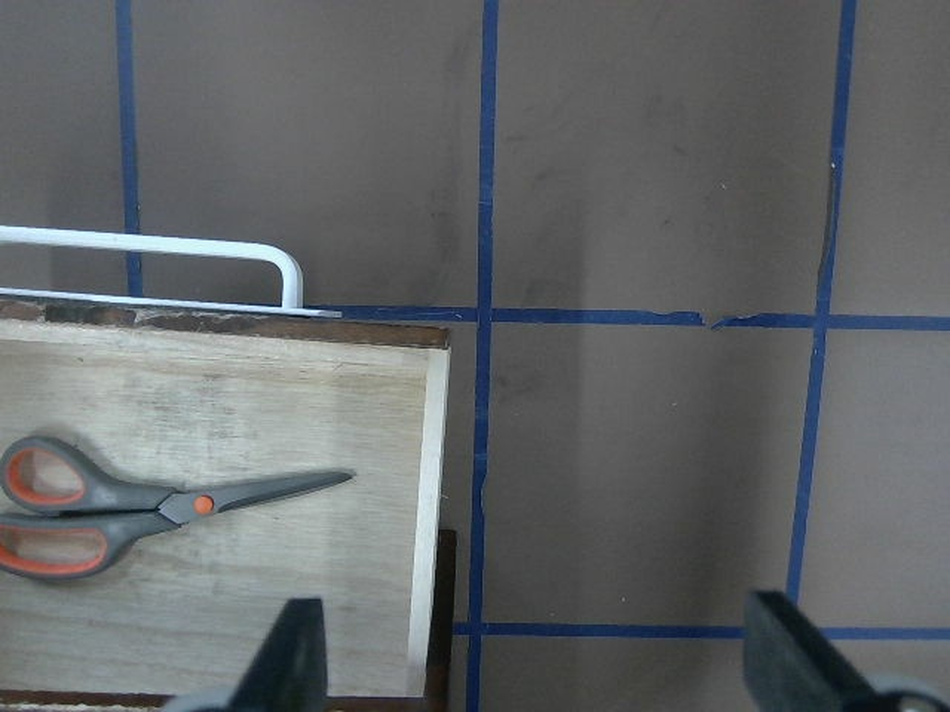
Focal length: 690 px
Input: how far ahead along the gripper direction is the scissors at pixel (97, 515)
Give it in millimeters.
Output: 201
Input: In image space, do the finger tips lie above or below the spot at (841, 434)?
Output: below
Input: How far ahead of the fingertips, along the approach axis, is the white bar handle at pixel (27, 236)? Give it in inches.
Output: 7.2
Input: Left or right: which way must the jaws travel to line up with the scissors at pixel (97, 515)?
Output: left
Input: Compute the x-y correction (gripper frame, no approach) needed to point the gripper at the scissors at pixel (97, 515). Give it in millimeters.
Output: left: 215 / down: 45
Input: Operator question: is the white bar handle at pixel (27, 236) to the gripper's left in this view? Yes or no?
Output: yes
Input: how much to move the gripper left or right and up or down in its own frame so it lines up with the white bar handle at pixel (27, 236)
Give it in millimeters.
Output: left: 232 / up: 101
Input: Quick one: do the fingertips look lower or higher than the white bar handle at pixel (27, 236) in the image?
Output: lower
